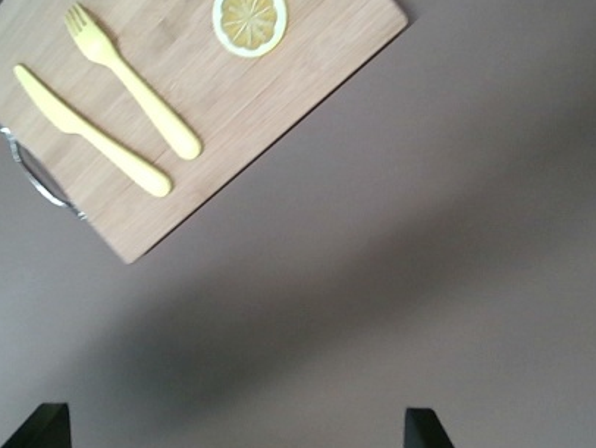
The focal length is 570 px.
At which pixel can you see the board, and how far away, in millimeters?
[181,47], 450 millimeters

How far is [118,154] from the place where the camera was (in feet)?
1.606

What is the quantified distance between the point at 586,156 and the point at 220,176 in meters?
0.285

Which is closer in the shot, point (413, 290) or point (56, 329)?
point (413, 290)

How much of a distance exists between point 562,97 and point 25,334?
57.5 cm

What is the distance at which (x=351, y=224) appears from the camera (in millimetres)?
483

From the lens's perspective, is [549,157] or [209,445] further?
[209,445]

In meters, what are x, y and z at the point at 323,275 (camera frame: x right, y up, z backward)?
(0.022, -0.045, -0.507)

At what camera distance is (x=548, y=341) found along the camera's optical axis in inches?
18.98

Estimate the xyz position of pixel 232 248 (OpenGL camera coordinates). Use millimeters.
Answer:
(-60, -23, -518)

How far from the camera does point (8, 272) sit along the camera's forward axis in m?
0.592

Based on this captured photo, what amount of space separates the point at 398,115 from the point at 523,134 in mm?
93

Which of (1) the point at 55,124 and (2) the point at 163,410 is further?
(2) the point at 163,410

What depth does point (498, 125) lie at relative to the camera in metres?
0.427

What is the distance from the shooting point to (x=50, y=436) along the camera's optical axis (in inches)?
5.34

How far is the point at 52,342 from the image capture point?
24.20 inches

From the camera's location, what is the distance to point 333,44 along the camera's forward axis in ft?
1.387

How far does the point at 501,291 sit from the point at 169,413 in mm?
368
